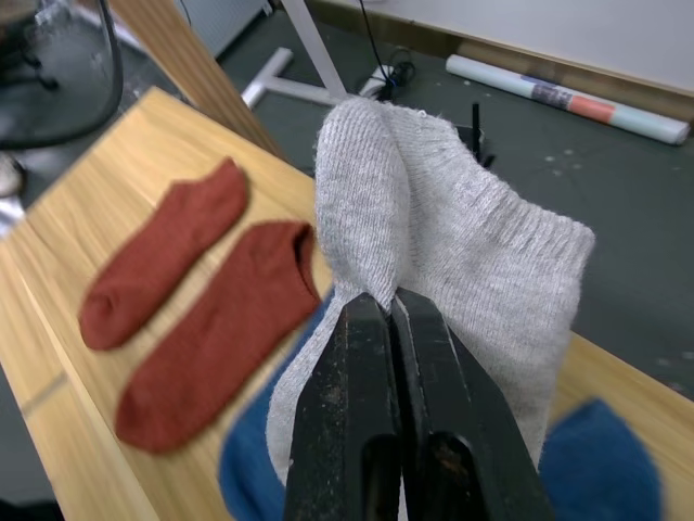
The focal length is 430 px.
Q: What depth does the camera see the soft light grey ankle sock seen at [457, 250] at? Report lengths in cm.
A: Roughly 11 centimeters from the viewpoint.
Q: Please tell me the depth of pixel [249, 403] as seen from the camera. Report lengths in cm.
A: Roughly 28 centimeters from the viewpoint.
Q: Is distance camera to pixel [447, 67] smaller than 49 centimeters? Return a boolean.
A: false
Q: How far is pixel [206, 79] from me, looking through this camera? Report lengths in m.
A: About 0.47 meters.
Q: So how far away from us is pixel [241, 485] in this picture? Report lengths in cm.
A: Maybe 25 centimeters.
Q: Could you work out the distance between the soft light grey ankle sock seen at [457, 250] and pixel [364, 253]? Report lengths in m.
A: Around 0.03 meters, point to point.
